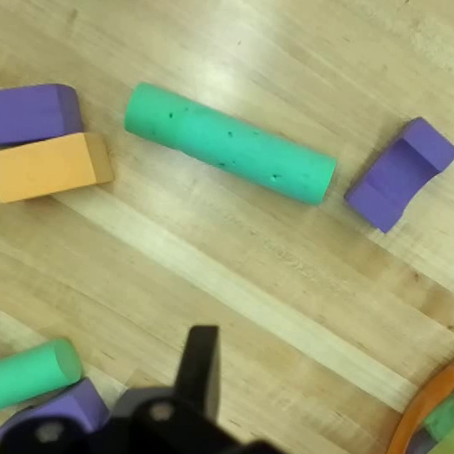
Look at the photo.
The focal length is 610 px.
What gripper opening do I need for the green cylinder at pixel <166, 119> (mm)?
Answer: About 37 mm.
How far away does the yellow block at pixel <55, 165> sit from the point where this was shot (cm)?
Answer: About 44.8 cm.
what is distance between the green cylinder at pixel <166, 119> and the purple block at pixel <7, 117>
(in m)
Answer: About 0.115 m.
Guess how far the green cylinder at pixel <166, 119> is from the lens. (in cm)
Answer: About 44.1 cm.
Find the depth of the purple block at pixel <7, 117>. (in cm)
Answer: About 44.3 cm.
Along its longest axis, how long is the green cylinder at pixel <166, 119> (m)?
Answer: About 0.155 m.
